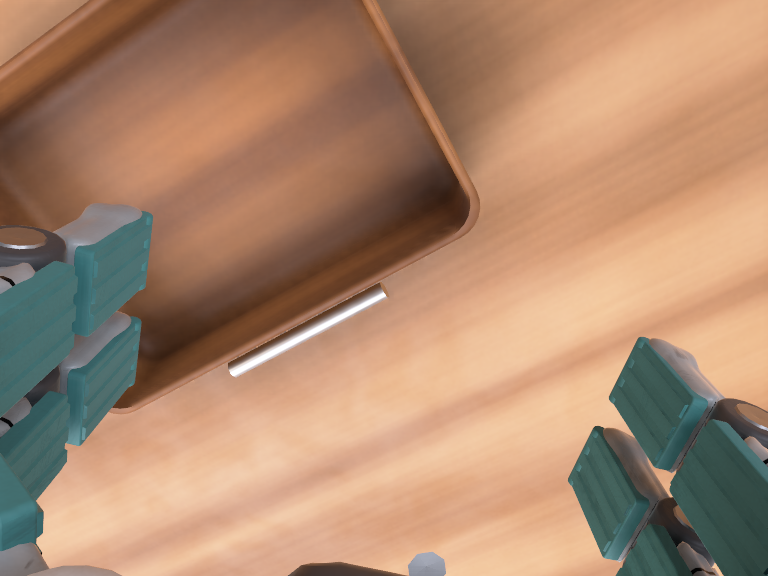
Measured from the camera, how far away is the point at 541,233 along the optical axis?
20.7cm

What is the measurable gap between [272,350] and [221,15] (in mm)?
106

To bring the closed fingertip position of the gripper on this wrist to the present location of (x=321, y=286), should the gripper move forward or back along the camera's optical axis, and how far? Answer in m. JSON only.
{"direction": "forward", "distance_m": 0.038}

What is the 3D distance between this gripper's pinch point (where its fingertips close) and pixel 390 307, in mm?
72

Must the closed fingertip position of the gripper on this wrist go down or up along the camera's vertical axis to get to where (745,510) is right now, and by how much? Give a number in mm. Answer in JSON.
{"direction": "down", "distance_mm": 21}

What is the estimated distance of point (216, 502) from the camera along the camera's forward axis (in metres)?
0.259

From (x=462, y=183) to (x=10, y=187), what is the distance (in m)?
0.153

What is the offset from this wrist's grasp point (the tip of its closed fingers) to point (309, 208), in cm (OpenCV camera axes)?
(-2.5, -4.5, 5.1)

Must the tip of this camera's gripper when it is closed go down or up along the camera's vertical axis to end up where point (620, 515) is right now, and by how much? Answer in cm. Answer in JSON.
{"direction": "down", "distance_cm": 3.5}

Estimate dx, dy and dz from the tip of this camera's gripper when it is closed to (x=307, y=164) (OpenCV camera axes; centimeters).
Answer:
(-2.5, -5.9, 4.5)

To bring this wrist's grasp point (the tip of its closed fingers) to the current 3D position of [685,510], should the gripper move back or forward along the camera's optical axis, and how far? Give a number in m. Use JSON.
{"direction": "back", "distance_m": 0.034}

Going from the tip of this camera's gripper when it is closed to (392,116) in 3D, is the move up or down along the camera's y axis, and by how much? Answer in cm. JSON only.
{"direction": "up", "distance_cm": 7.3}

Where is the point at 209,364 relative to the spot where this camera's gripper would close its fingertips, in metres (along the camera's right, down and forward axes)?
(-0.054, 0.006, 0.033)

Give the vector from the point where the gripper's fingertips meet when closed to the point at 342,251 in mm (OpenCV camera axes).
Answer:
(-14, -31, 55)

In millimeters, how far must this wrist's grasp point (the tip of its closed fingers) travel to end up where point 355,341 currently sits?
78

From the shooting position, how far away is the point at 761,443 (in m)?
0.111

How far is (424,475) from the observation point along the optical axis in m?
0.251

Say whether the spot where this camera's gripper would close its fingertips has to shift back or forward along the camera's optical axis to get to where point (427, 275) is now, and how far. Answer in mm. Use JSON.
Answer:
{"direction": "forward", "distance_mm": 65}

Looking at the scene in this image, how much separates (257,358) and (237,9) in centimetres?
10.9

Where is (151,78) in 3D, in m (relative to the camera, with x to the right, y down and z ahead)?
(-0.074, -0.066, 0.184)
